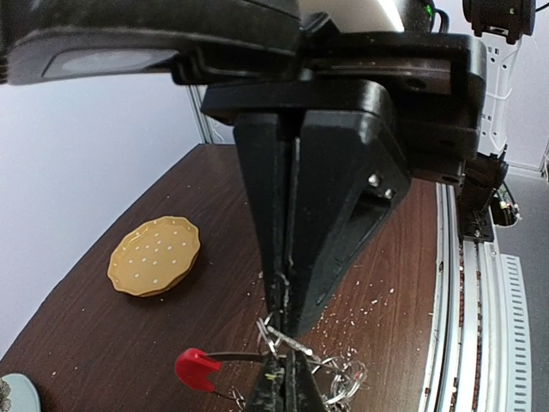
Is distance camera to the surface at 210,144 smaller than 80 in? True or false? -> true
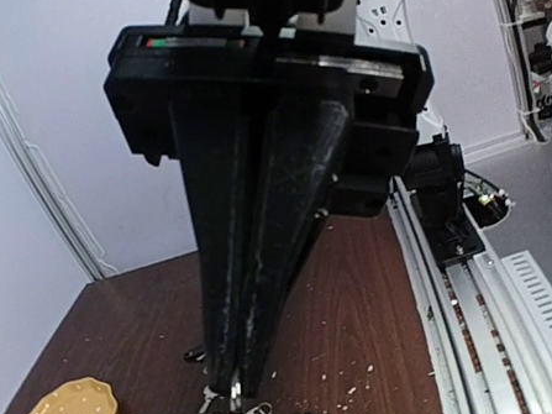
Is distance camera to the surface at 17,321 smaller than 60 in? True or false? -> true
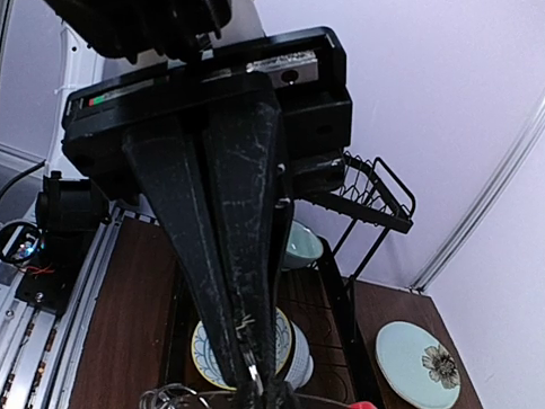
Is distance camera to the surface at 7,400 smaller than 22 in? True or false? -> true
